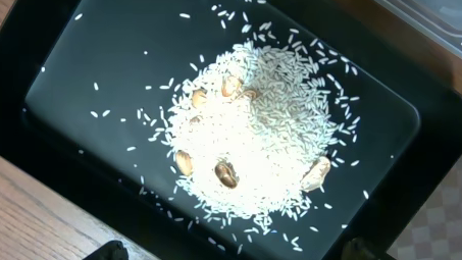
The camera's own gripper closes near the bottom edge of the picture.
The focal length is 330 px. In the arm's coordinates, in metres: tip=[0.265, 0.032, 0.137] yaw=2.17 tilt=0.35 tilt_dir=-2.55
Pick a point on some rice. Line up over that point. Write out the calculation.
Rice: pixel (251, 131)
Where the gripper would land: (230, 168)
Error right in the image ≈ 0.014 m
Error up in the image ≈ 0.026 m
Image right, in the arm's axes = (cos(yaw), sin(yaw)) = (cos(2.17), sin(2.17)) = (-0.564, 0.826)
Image up, in the arm's axes = (-sin(yaw), cos(yaw)) = (-0.826, -0.564)
Move = error right × image right + error up × image up = 0.014 × (-0.564, 0.826) + 0.026 × (-0.826, -0.564) = (-0.029, -0.003) m
Target = tip + move = (0.265, 0.032) + (-0.029, -0.003) = (0.236, 0.029) m
Length of the move = √((-0.029)² + (-0.003)²) = 0.029 m
Lined up before moving (within 0.02 m)? 0.029 ≥ 0.02, so no
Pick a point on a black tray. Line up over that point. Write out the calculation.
Black tray: pixel (57, 68)
Where the gripper would land: (230, 168)
Error right in the image ≈ -0.124 m
Error up in the image ≈ 0.069 m
Image right, in the arm's axes = (cos(yaw), sin(yaw)) = (cos(2.17), sin(2.17)) = (-0.564, 0.826)
Image up, in the arm's axes = (-sin(yaw), cos(yaw)) = (-0.826, -0.564)
Move = error right × image right + error up × image up = -0.124 × (-0.564, 0.826) + 0.069 × (-0.826, -0.564) = (0.013, -0.141) m
Target = tip + move = (0.265, 0.032) + (0.013, -0.141) = (0.278, -0.109) m
Length of the move = √(0.013² + (-0.141)²) = 0.142 m
Lined up before moving (within 0.02 m)? 0.142 ≥ 0.02, so no
